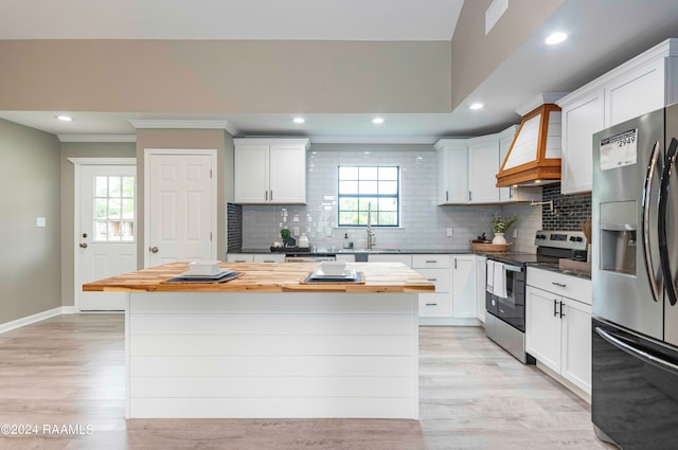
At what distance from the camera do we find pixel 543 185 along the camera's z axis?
4.12 metres

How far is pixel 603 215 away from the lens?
2.09 metres

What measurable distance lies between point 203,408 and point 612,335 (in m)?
2.38

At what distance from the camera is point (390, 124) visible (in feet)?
14.4

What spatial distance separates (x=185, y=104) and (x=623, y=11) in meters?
3.69

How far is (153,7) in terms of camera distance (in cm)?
361

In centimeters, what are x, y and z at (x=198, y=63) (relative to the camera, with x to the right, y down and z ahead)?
(-147, -170, 394)

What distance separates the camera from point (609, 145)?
206 centimetres

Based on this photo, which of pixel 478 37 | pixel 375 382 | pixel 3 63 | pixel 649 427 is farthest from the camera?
pixel 3 63

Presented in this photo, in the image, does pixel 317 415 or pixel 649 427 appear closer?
pixel 649 427

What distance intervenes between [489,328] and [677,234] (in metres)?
2.65

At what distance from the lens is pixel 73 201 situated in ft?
17.0

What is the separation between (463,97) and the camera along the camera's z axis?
3588mm

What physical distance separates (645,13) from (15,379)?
196 inches

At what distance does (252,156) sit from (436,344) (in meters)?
3.11

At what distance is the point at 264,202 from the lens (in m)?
4.81

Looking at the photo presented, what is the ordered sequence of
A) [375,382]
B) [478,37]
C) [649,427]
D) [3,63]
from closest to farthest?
[649,427] → [375,382] → [478,37] → [3,63]

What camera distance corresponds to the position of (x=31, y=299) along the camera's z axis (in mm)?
4727

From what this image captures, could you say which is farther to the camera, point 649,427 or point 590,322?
point 590,322

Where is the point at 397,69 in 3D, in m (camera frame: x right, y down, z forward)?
(0.62, -1.63, 3.94)

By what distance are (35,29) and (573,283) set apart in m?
5.42

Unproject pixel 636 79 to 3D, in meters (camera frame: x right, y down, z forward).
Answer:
(1.90, -0.93, 2.40)

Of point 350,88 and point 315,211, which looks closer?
point 350,88
